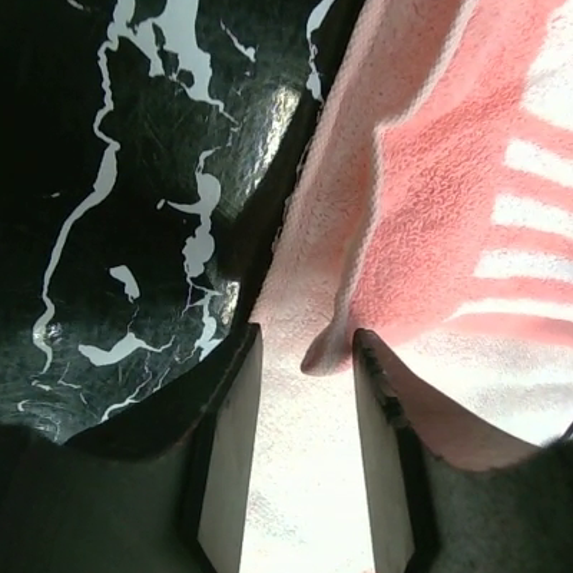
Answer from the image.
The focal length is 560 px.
Measured only along the gripper's pointing direction, how far away from the fingertips is the towel at pixel 546,121 in inches? 3 inches
Determine if the towel at pixel 546,121 is positioned left of the end effector. No
